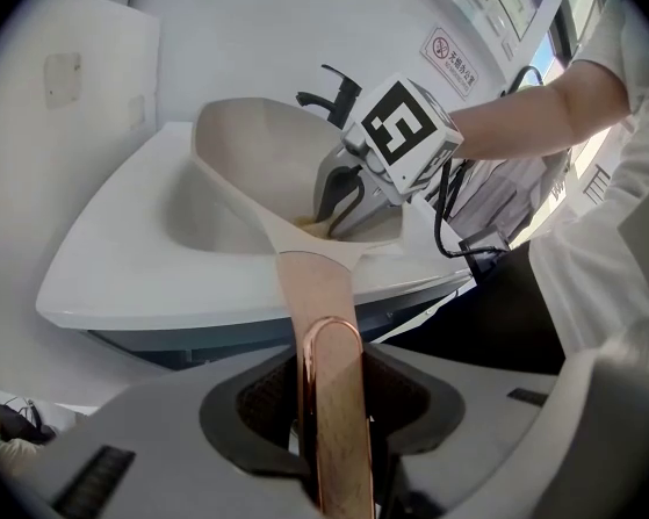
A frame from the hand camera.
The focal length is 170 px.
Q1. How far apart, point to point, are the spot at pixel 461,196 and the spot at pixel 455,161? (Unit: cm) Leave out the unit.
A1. 25.3

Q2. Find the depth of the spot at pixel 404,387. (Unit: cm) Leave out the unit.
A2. 5.7

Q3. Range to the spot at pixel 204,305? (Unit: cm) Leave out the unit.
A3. 10.1

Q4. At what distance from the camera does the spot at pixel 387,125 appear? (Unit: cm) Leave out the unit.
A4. 11.7

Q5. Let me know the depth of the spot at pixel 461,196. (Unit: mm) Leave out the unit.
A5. 713

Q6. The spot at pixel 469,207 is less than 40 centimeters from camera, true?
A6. No.

